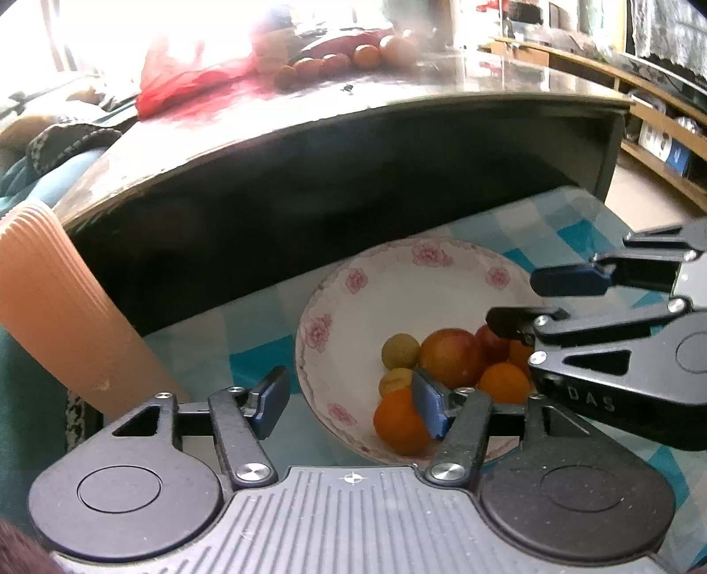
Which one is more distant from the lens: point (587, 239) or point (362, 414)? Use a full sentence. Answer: Ranking point (587, 239) and point (362, 414) by depth, the farther comes out as point (587, 239).
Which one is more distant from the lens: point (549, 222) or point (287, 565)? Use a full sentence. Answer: Ranking point (549, 222) and point (287, 565) by depth, the farther comes out as point (549, 222).
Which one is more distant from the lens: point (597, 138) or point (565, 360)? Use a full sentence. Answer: Ranking point (597, 138) and point (565, 360) by depth, the farther comes out as point (597, 138).
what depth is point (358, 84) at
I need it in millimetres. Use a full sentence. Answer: The camera is separated from point (358, 84) by 252 millimeters.
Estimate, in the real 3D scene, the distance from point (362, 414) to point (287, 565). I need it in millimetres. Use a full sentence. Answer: The estimated distance from point (287, 565) to point (362, 414) is 168 millimeters.
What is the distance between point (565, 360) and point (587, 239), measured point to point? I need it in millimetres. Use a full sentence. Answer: The vector from point (565, 360) to point (587, 239) has a length of 266 millimeters.
